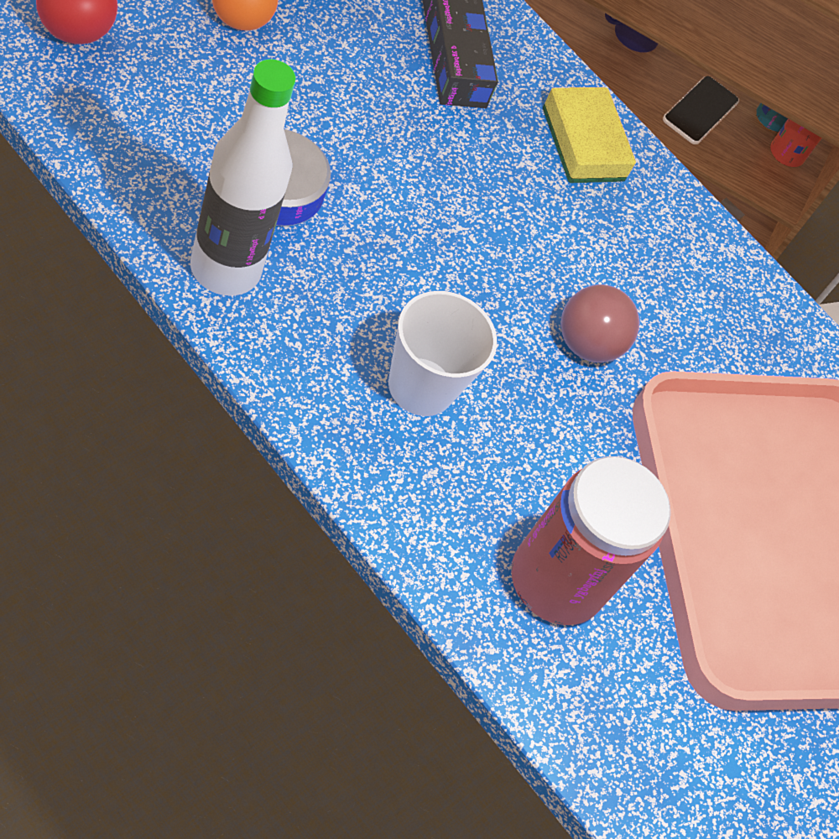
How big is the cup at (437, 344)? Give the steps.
Physical size ~ 10.1 cm
Edge pixels: (391, 394), (476, 303)
Apparent size = sqrt((476 - 391)**2 + (394 - 303)**2) = 125 px
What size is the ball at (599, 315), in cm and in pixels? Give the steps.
Physical size ~ 6.5 cm
Edge pixels: (599, 284), (599, 362)
Apparent size = 362 - 284 = 78 px
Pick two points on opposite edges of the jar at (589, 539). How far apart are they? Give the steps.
Physical size ~ 7.7 cm
Edge pixels: (550, 504), (630, 576)
Apparent size = sqrt((630 - 550)**2 + (576 - 504)**2) = 108 px
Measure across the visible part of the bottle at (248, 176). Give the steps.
Physical size ~ 5.8 cm
Edge pixels: (210, 167), (286, 186)
Apparent size = sqrt((286 - 210)**2 + (186 - 167)**2) = 78 px
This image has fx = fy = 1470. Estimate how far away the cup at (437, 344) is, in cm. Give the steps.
Distance from the camera = focal length * physical size / apparent size = 1470 * 10.1 / 125 = 118.8 cm
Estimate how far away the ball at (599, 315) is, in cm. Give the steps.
Distance from the camera = focal length * physical size / apparent size = 1470 * 6.5 / 78 = 122.5 cm
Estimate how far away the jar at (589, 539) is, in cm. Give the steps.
Distance from the camera = focal length * physical size / apparent size = 1470 * 7.7 / 108 = 104.8 cm
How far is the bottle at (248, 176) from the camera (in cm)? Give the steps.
Distance from the camera = focal length * physical size / apparent size = 1470 * 5.8 / 78 = 109.3 cm
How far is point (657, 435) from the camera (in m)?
1.23
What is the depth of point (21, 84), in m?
1.27
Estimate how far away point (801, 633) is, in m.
1.19
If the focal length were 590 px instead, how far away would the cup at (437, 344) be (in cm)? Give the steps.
Distance from the camera = focal length * physical size / apparent size = 590 * 10.1 / 125 = 47.7 cm
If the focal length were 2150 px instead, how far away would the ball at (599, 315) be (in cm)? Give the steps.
Distance from the camera = focal length * physical size / apparent size = 2150 * 6.5 / 78 = 179.2 cm
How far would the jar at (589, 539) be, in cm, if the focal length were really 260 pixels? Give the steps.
Distance from the camera = focal length * physical size / apparent size = 260 * 7.7 / 108 = 18.5 cm
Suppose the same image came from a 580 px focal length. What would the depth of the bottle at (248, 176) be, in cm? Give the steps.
Distance from the camera = focal length * physical size / apparent size = 580 * 5.8 / 78 = 43.1 cm
